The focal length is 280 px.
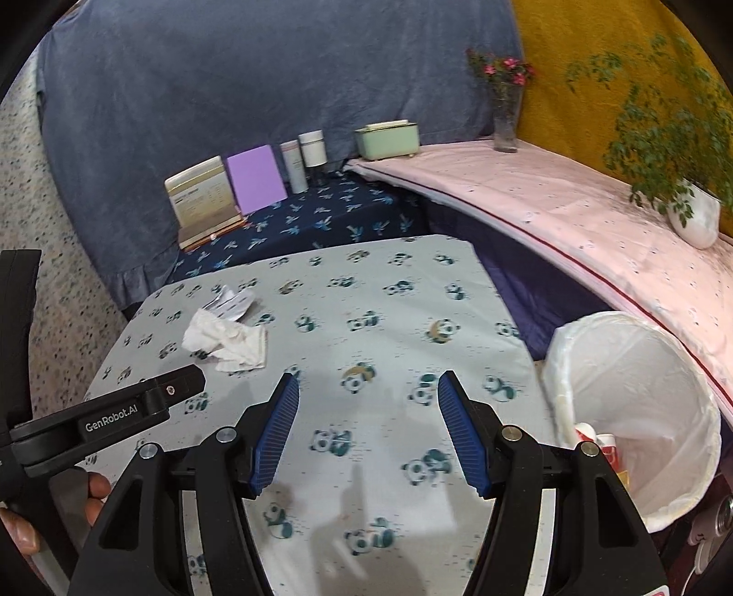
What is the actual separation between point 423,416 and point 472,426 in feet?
0.523

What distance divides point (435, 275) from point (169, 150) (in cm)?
89.8

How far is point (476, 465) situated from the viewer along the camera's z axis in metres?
0.066

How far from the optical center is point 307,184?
0.935 m

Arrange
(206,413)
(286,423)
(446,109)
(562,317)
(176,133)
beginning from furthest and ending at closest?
(446,109) → (176,133) → (562,317) → (206,413) → (286,423)

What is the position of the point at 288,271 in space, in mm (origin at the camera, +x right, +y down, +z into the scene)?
(-129, -60, 443)

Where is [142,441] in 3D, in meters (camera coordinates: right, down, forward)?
(-0.265, 0.155, 0.226)

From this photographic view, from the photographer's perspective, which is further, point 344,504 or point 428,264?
point 428,264

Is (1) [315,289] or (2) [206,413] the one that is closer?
(2) [206,413]

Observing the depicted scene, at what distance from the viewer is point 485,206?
1.476 feet

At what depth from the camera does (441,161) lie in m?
0.750

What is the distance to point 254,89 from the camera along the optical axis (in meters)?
0.650

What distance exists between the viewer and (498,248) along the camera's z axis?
24.78 inches

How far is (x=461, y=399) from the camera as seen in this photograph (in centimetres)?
9.0

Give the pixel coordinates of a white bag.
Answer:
[642, 366]

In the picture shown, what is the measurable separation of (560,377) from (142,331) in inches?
24.34

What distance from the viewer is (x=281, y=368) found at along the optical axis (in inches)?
11.48

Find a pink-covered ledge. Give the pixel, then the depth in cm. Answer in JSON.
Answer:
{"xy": [572, 201], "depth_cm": 45.4}

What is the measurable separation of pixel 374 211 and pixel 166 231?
0.692 meters
